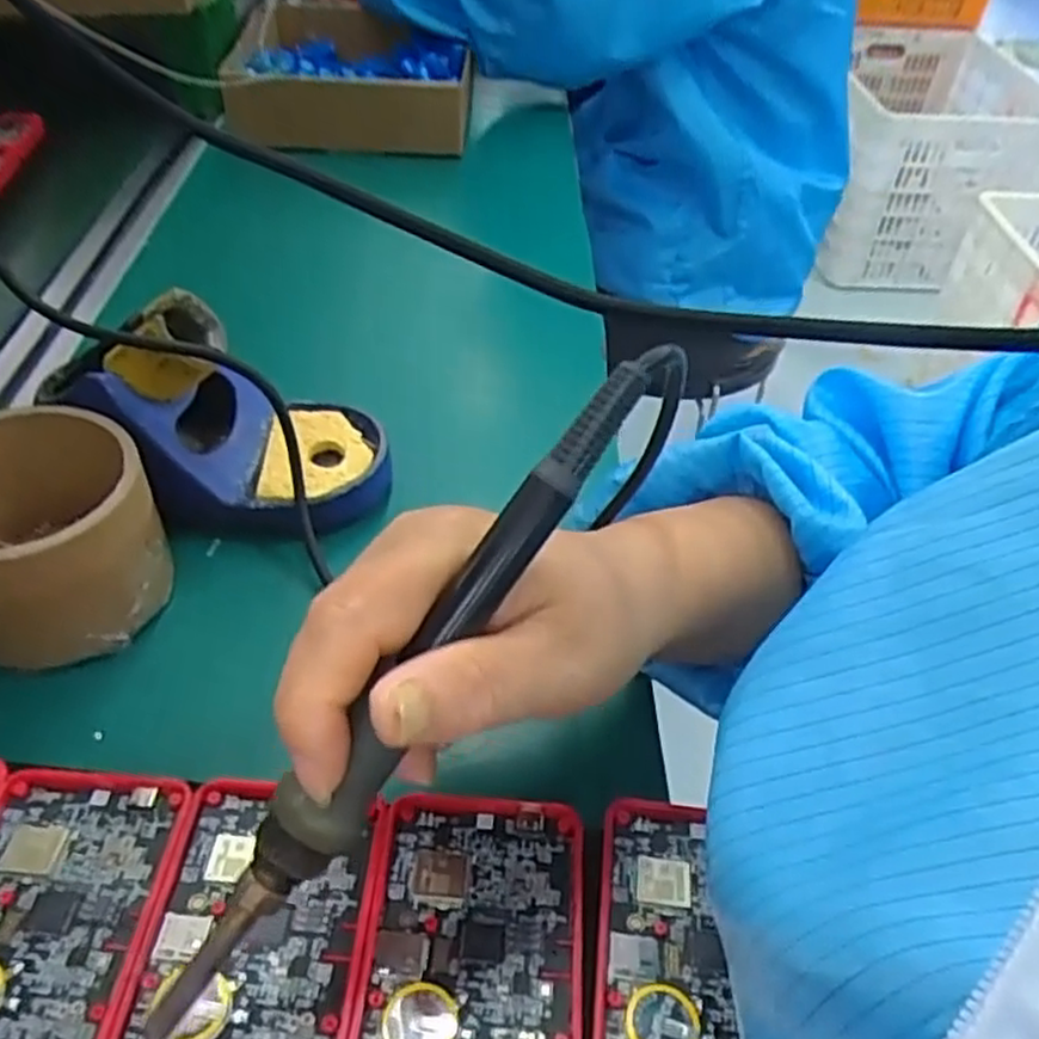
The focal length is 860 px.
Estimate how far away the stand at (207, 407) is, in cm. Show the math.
Edge pixels: (91, 347), (350, 525)
Real size ≈ 13.9 cm
Size in pixels = √((350 - 91)² + (525 - 347)²) = 314 px
Depth = focal length · real size / size in pixels = 860 · 13.9 / 314 = 38.1 cm
